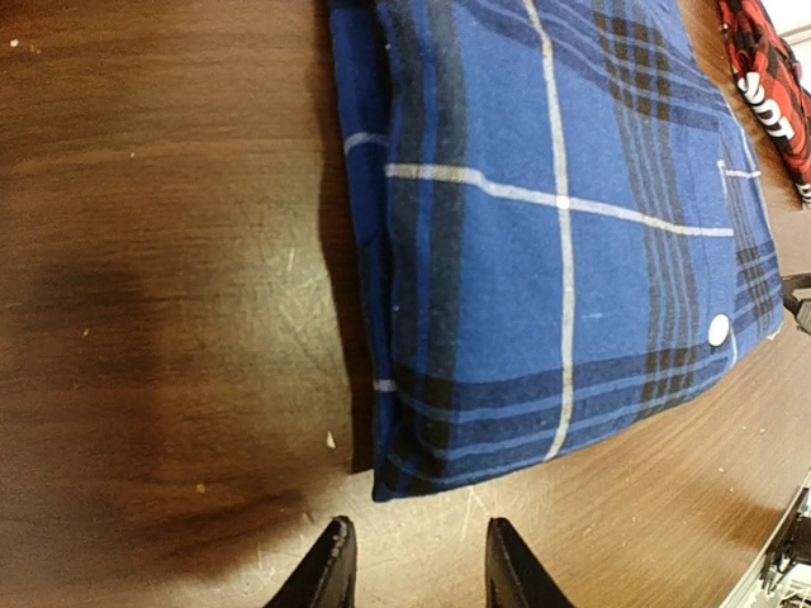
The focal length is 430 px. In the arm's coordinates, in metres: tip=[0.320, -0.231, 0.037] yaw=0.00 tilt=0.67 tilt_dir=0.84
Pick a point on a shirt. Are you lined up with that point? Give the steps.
Shirt: at (570, 272)
Going straight down, the gripper lands at: (382, 506)
Error right in the picture ≈ 0.038 m
Error up in the picture ≈ 0.065 m
Picture right, in the arm's axes = (cos(yaw), sin(yaw)) = (cos(0.00), sin(0.00)) = (1.000, 0.000)
Picture up, in the arm's axes = (-sin(yaw), cos(yaw)) = (0.000, 1.000)
Move = error right · picture right + error up · picture up = 0.038 · (1.000, 0.000) + 0.065 · (0.000, 1.000) = (0.038, 0.065) m
Target = tip + move = (0.320, -0.231) + (0.038, 0.065) = (0.358, -0.166) m
Distance to move = √(0.038² + 0.065²) = 0.075 m
Lined up (within 0.02 m)? 0.075 ≥ 0.02, so no
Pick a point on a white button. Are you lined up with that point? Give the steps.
White button: at (719, 328)
Going straight down, the gripper lands at: (382, 506)
Error right in the picture ≈ 0.129 m
Error up in the picture ≈ 0.052 m
Picture right, in the arm's axes = (cos(yaw), sin(yaw)) = (cos(0.00), sin(0.00)) = (1.000, 0.000)
Picture up, in the arm's axes = (-sin(yaw), cos(yaw)) = (0.000, 1.000)
Move = error right · picture right + error up · picture up = 0.129 · (1.000, 0.000) + 0.052 · (0.000, 1.000) = (0.129, 0.052) m
Target = tip + move = (0.320, -0.231) + (0.129, 0.052) = (0.449, -0.179) m
Distance to move = √(0.129² + 0.052²) = 0.139 m
Lined up (within 0.02 m)? 0.139 ≥ 0.02, so no
